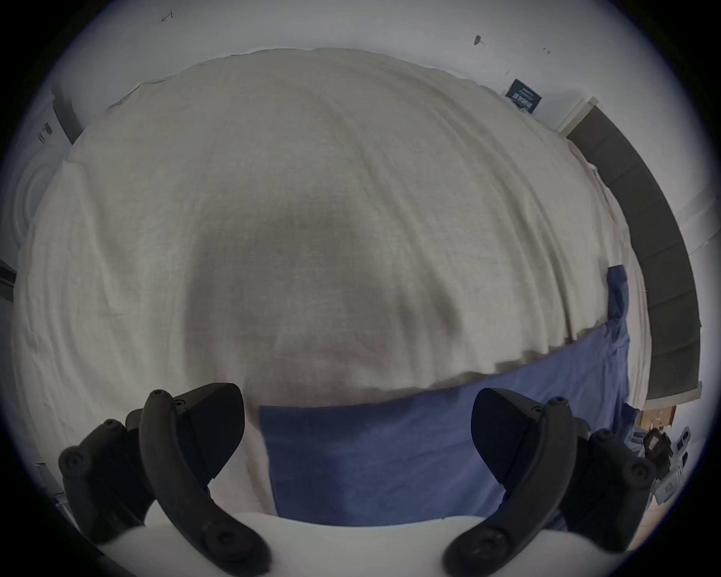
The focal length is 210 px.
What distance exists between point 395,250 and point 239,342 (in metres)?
0.11

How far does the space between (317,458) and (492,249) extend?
0.19m

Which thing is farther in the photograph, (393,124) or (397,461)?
(393,124)

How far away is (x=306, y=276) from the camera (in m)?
0.12

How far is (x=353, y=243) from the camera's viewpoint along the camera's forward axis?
12.9cm

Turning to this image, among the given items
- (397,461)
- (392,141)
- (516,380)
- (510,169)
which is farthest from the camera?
(510,169)

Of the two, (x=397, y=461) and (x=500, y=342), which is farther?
(x=500, y=342)

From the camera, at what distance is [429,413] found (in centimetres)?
10.4

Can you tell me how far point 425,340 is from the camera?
12.1 cm

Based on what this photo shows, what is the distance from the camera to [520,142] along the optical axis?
26.0 centimetres

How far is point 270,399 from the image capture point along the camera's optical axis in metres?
0.10

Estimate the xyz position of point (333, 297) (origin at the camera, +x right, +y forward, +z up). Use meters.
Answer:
(-0.015, 0.118, -0.004)

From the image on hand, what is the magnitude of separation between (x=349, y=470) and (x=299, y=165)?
0.20 metres

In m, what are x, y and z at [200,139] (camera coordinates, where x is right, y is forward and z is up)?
(-0.159, 0.135, 0.149)

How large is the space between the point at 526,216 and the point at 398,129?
0.545ft

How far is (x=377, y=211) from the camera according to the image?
139mm

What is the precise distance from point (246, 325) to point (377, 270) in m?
0.08

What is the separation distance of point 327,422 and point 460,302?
0.359 feet

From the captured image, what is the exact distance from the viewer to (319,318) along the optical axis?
4.46 inches

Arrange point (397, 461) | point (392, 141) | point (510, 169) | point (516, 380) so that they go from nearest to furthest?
point (397, 461)
point (516, 380)
point (392, 141)
point (510, 169)

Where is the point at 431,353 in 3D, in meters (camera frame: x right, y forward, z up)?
(0.042, 0.119, -0.038)

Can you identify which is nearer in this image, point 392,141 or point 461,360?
point 461,360

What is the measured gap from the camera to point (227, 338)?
10.0 cm
